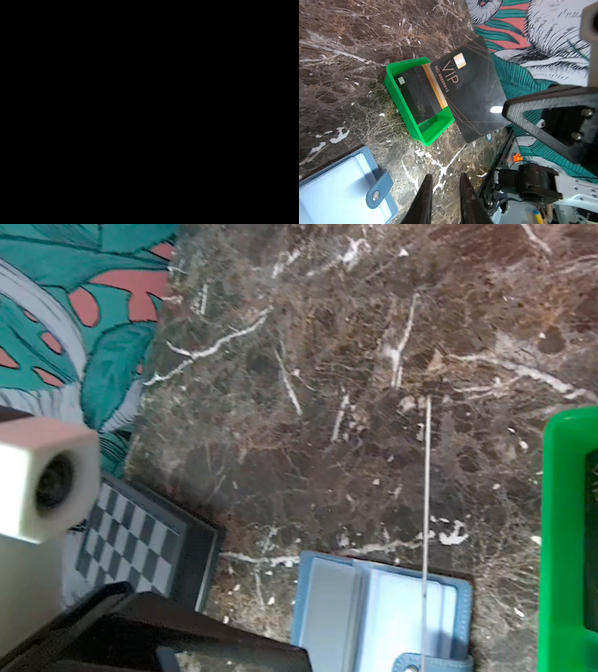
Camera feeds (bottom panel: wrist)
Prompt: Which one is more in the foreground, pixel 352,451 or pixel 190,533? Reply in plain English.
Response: Depth-wise, of pixel 352,451 and pixel 190,533, the nearer is pixel 352,451.

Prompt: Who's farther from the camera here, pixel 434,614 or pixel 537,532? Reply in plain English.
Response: For pixel 434,614 versus pixel 537,532, the deeper object is pixel 434,614.

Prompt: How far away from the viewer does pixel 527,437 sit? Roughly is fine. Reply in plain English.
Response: Pixel 527,437 lies at roughly 0.24 metres from the camera.

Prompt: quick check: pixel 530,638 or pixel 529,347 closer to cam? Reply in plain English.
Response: Out of pixel 530,638 and pixel 529,347, closest to the camera is pixel 530,638.

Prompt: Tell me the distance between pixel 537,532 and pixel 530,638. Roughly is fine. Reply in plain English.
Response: Pixel 530,638 lies at a distance from pixel 537,532 of about 0.05 metres.

